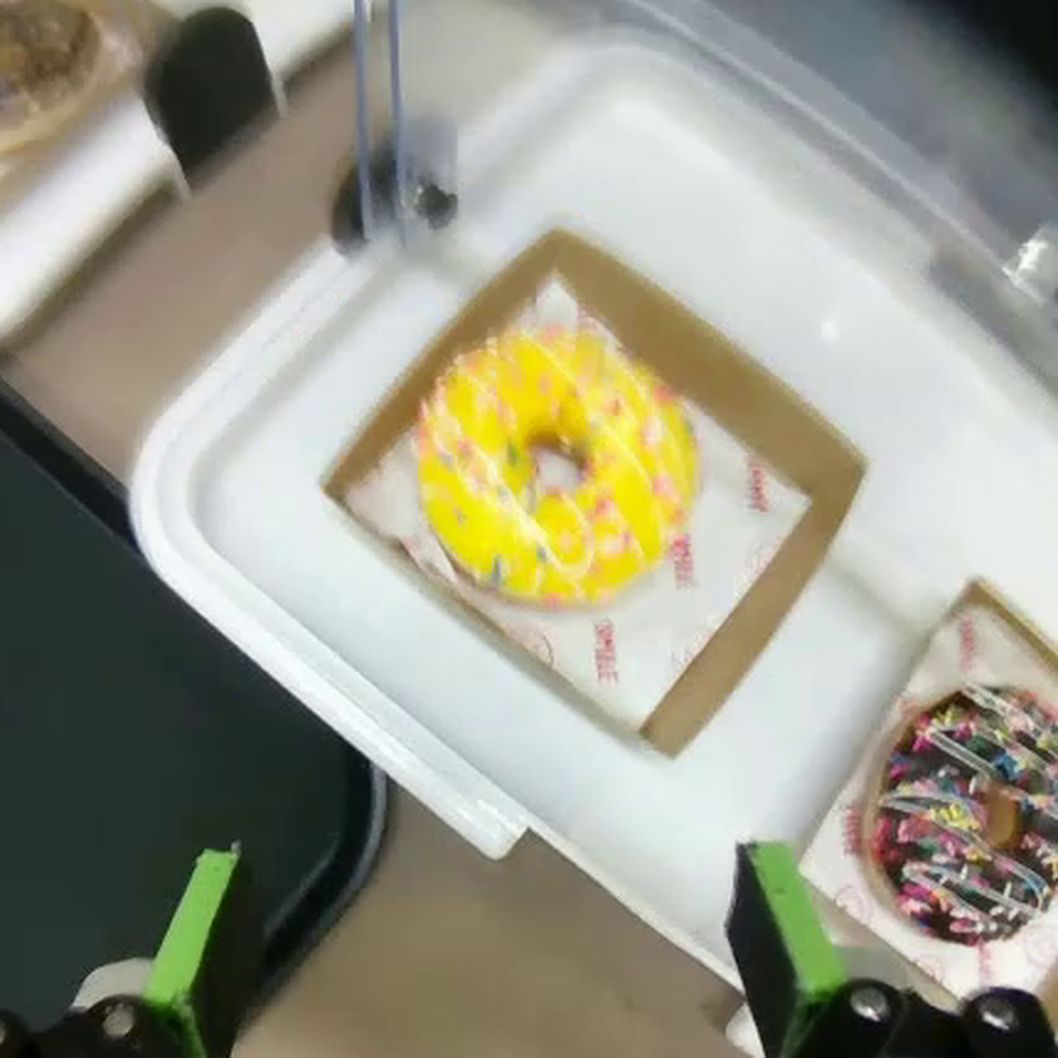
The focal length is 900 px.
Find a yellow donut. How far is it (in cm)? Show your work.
Pixel: (559, 389)
Opposite edges: (419, 479), (694, 458)
Apparent size = sqrt((694 - 419)**2 + (479 - 458)**2) = 276 px
Actual size ~ 8.6 cm
Depth = focal length * actual size / apparent size = 900 * 8.6 / 276 = 28.0 cm
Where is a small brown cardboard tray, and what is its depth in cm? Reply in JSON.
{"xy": [658, 328], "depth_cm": 28.0}
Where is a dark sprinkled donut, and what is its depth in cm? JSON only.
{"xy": [980, 800], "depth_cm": 24.6}
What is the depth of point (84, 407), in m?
0.32
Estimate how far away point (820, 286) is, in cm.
30.9
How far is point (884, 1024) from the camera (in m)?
0.08
